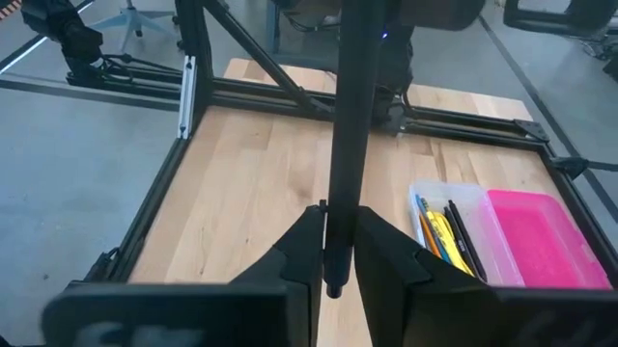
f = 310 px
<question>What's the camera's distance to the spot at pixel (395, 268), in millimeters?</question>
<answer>66 millimeters</answer>
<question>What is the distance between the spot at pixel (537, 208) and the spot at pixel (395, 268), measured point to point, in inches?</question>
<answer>25.1 inches</answer>
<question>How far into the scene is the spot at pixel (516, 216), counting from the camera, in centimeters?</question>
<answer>54.8 centimeters</answer>
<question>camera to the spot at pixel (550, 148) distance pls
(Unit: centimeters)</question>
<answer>65.4 centimeters</answer>
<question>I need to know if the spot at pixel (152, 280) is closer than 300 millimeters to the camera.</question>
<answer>No</answer>
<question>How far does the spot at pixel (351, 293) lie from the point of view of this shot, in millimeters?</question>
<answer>430 millimeters</answer>
